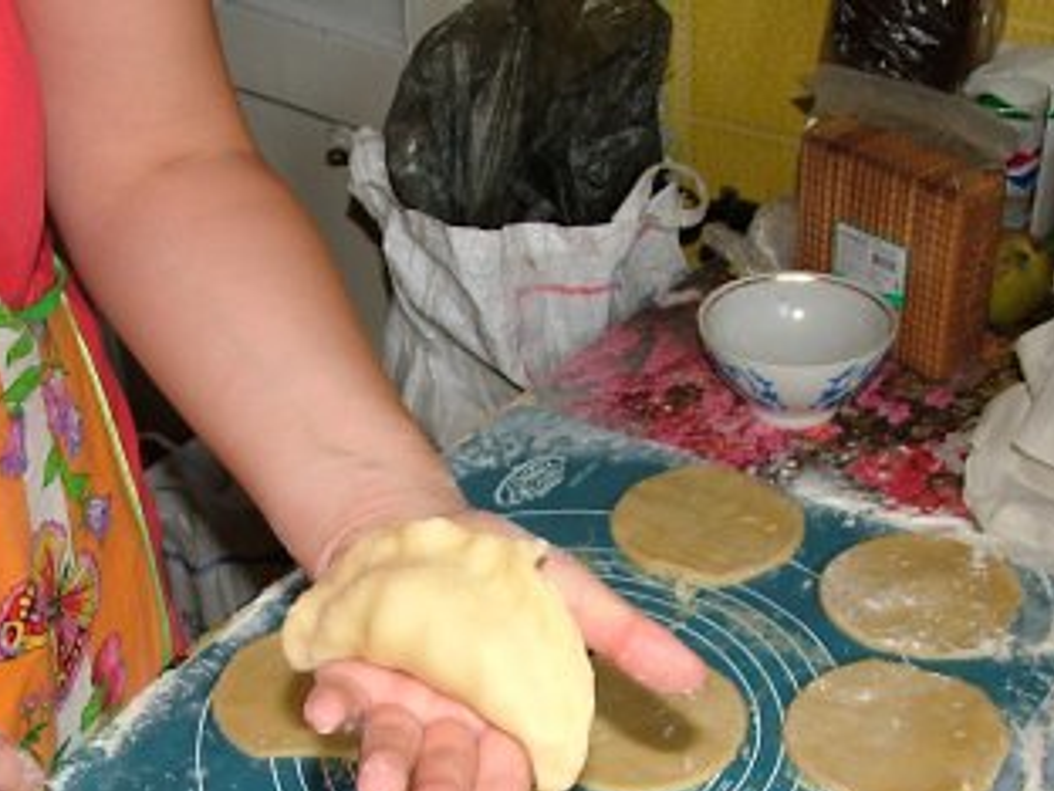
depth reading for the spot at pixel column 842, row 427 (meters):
1.4
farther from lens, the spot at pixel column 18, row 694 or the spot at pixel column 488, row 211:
spot at pixel column 488, row 211
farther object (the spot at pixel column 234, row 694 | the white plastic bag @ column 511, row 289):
white plastic bag @ column 511, row 289
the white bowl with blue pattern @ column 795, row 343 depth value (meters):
1.5
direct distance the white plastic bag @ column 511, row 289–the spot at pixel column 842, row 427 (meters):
0.3
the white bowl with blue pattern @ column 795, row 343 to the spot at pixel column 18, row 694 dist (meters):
0.5
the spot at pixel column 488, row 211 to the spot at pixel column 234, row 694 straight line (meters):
0.5
